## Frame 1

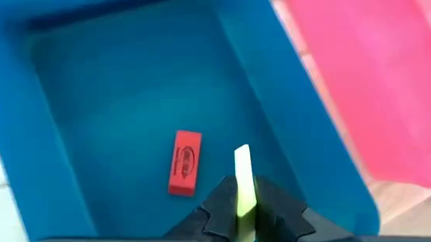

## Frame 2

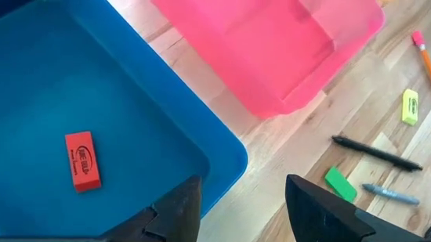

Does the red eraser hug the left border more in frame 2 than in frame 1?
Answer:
yes
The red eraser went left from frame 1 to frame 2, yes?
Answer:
yes
